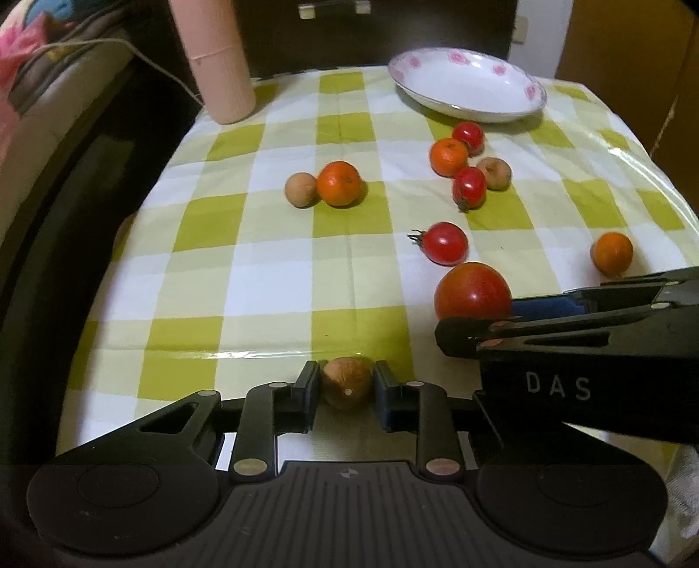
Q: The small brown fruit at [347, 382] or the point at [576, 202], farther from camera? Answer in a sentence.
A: The point at [576, 202] is more distant.
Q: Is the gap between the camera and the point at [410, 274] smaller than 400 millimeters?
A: Yes
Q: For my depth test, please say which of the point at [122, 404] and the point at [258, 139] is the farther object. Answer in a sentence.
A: The point at [258, 139] is farther.
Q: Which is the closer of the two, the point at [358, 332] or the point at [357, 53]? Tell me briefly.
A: Closer: the point at [358, 332]
